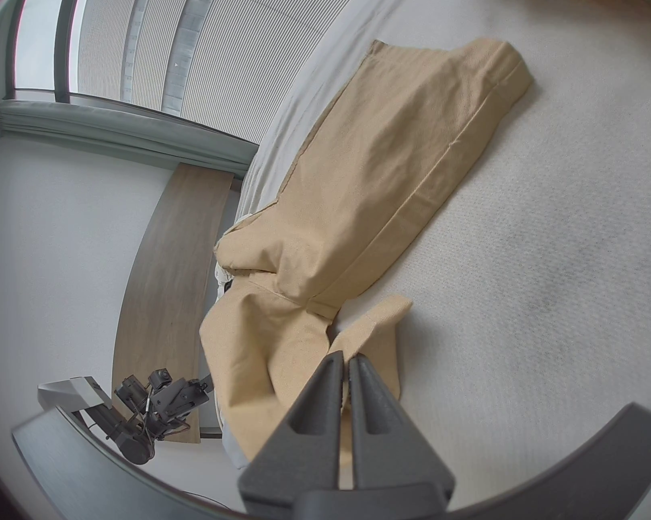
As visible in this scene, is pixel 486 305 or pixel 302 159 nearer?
pixel 486 305

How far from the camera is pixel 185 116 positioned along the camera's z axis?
3.221 ft

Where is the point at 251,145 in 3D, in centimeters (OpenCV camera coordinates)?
(-47.2, -69.9, 114.9)

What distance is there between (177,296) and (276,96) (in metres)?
1.151

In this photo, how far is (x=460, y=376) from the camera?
0.076m

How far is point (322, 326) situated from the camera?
0.160 meters

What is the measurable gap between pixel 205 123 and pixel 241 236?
1.250 metres

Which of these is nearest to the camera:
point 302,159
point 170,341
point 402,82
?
point 402,82

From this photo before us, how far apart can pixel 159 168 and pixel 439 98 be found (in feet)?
5.497

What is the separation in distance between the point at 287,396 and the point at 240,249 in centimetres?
19.9

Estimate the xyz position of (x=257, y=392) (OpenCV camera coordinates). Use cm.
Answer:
(-5.2, 9.9, 13.8)

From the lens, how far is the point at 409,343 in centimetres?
10.5

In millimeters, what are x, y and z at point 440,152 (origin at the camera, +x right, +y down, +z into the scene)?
(56, -52, 85)

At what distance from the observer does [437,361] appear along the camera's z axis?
0.289 ft

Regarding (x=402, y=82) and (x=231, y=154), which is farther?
(x=231, y=154)

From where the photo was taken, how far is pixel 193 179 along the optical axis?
1.146 metres

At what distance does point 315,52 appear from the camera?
61.0cm

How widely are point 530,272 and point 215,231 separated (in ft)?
4.104

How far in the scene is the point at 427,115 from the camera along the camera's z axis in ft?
0.269

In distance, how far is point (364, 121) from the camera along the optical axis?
0.171m

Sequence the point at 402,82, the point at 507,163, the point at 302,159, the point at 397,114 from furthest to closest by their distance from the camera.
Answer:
the point at 302,159, the point at 402,82, the point at 397,114, the point at 507,163

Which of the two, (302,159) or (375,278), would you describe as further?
(302,159)

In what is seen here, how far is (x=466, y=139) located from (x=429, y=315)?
8.9 cm
